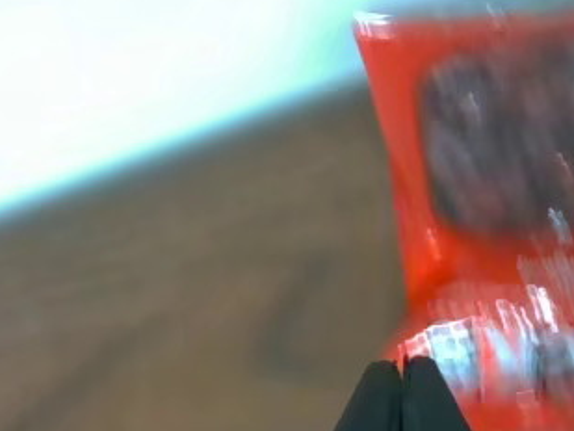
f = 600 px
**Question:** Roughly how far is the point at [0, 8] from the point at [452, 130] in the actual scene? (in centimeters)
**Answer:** 23.3 cm

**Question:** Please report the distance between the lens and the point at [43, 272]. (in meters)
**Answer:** 0.286 m

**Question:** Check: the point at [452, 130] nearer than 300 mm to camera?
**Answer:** Yes

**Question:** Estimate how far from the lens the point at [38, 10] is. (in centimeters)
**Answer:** 30.8 cm

